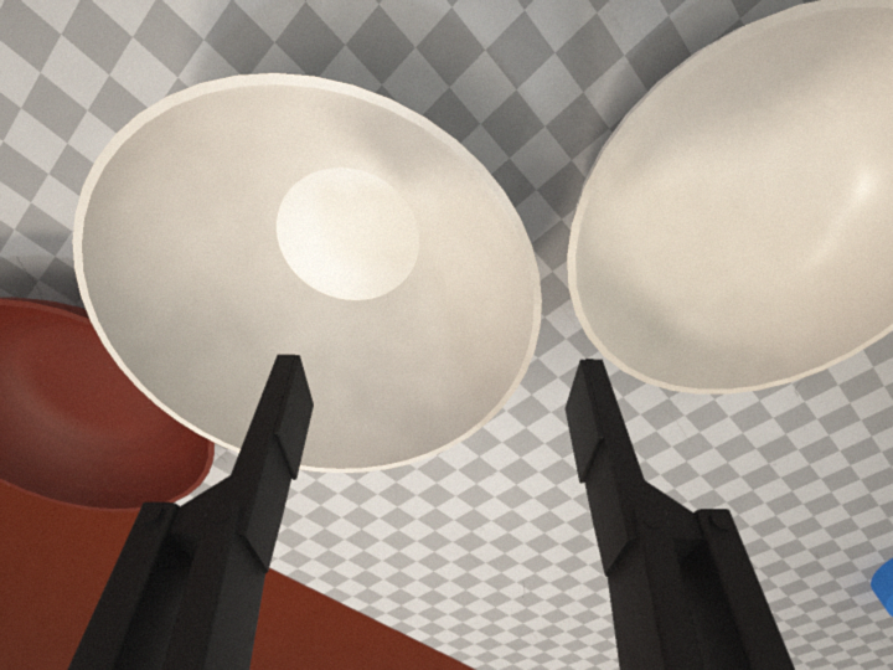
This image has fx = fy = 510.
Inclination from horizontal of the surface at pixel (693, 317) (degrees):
38
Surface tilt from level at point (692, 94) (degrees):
38
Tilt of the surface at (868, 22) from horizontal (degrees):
63
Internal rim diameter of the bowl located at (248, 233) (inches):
6
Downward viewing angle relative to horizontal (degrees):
55
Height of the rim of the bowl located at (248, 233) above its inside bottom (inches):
3
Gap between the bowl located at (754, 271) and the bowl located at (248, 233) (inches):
1
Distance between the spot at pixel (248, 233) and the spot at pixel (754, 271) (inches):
9
